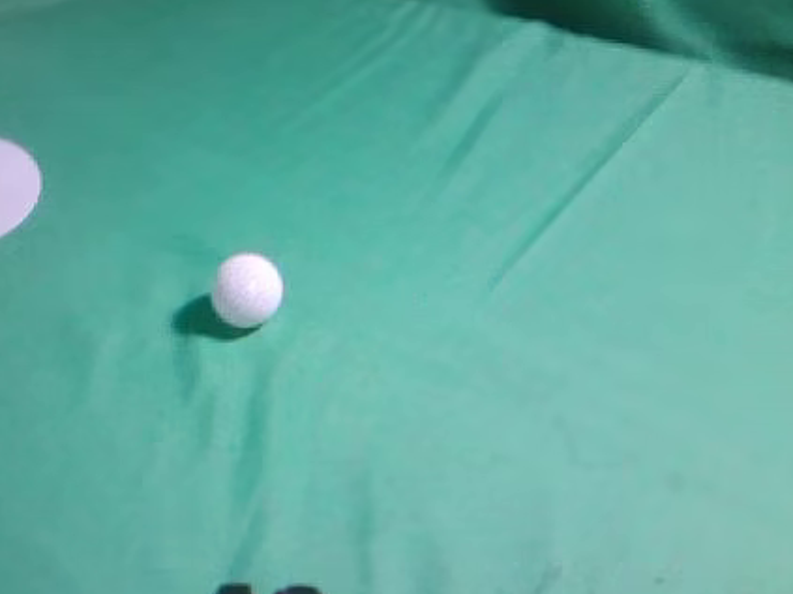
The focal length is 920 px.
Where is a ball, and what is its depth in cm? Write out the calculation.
Position in the image: (248, 291)
Edge pixels: (237, 326), (258, 256)
Apparent size = √((258 − 237)² + (326 − 256)²) = 73 px
True size ≈ 4.1 cm
Distance = focal length × true size / apparent size = 920 × 4.1 / 73 = 51.7 cm
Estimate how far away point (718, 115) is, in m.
0.620
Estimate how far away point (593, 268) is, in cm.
53.2
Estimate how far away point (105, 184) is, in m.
0.656
